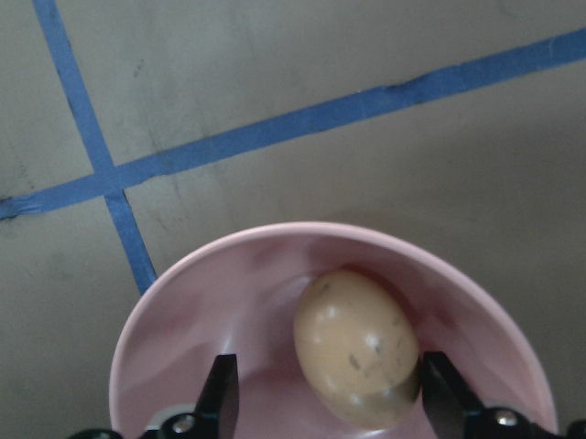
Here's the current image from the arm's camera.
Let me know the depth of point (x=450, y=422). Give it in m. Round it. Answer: 0.12 m.
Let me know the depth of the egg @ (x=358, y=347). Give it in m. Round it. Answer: 0.14 m.
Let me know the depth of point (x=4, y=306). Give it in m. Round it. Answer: 0.21 m.
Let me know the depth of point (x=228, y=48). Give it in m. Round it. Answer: 0.16 m.
